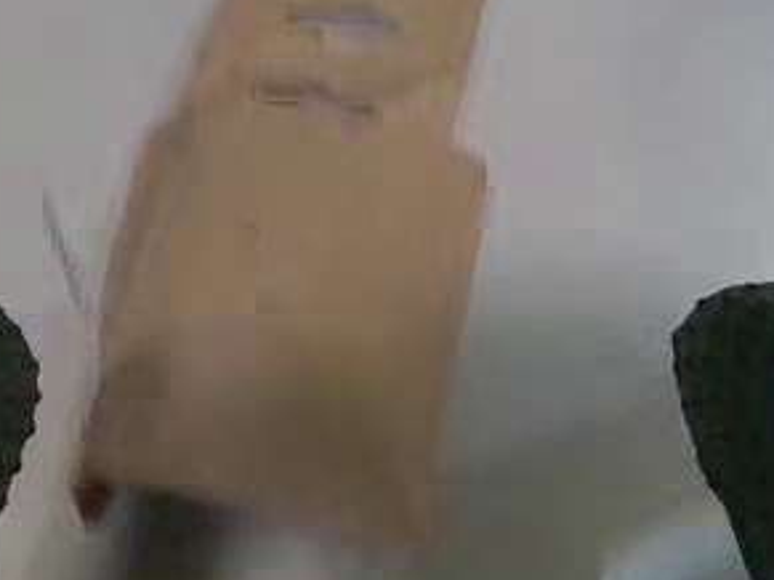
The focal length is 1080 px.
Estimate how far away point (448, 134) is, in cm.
19.9
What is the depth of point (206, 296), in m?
0.179
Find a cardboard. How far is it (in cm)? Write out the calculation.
Position in the image: (299, 232)
Endpoints: (133, 171), (478, 219)
Apparent size = sqrt((478 - 133)**2 + (219 - 171)**2) = 348 px
Physical size ~ 6.5 cm
Depth = focal length * physical size / apparent size = 1080 * 6.5 / 348 = 20.2 cm
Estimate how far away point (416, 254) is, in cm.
18.3
